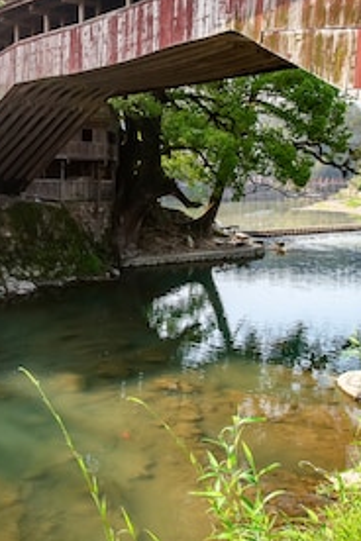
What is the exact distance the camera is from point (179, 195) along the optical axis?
68.5 feet

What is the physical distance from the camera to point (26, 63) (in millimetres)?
13068

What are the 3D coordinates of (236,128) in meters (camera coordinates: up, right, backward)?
(3.95, 1.57, -17.39)

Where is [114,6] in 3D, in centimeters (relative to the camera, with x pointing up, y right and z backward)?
(552, -136, -1250)

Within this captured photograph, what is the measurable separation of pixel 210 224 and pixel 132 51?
13.2 meters

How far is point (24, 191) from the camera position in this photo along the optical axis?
19.0m

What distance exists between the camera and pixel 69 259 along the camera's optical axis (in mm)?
17924

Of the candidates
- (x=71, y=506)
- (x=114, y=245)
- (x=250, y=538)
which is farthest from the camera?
(x=114, y=245)

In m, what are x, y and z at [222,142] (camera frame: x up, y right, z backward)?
(3.38, 1.11, -16.45)

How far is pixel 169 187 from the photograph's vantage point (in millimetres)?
21085

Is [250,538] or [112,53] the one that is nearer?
[250,538]

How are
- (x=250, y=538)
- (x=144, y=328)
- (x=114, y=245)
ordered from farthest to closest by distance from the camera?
(x=114, y=245), (x=144, y=328), (x=250, y=538)

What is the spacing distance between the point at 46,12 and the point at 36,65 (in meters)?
1.24

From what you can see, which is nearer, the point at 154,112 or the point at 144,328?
the point at 144,328

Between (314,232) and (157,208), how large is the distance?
322 inches

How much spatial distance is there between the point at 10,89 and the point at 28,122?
2.12 m

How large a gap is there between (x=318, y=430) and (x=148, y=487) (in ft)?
8.17

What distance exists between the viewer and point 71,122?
16.2 meters

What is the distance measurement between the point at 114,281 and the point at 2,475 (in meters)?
11.1

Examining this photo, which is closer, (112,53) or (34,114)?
(112,53)

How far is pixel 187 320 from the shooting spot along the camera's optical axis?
14.3 m

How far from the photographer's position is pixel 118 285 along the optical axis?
17.5 m

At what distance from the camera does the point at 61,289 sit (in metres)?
16.5
